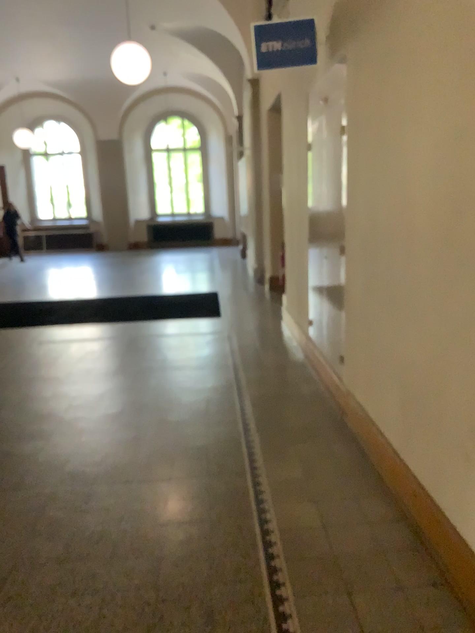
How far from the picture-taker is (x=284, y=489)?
2.65 m

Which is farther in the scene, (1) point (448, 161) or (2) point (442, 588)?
(2) point (442, 588)

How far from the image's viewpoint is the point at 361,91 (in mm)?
2787

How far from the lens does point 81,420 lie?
11.8 ft

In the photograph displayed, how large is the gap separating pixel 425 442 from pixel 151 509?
129 cm

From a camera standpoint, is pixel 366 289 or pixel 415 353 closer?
pixel 415 353

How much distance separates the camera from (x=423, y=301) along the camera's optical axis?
214cm

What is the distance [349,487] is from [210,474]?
0.72m

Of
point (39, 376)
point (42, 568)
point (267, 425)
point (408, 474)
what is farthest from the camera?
point (39, 376)

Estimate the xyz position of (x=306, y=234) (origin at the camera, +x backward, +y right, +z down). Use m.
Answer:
(-3.97, 0.52, -0.55)

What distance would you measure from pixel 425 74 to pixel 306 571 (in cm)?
193

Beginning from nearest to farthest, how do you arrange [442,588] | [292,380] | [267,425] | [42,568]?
1. [442,588]
2. [42,568]
3. [267,425]
4. [292,380]

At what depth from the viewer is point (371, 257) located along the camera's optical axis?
2.79 m

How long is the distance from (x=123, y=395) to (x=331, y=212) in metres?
2.03

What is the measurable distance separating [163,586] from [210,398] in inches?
76.8

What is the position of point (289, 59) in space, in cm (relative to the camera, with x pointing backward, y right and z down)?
(-353, 35, -165)

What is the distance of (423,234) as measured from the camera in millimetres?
2096

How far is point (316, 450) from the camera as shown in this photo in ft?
10.0

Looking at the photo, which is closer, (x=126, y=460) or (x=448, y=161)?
(x=448, y=161)

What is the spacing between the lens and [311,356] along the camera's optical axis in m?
4.36

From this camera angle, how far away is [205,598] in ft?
6.43

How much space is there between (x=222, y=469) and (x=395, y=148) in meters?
1.82

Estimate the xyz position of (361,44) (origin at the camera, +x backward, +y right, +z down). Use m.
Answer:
(-2.75, 0.64, -1.36)
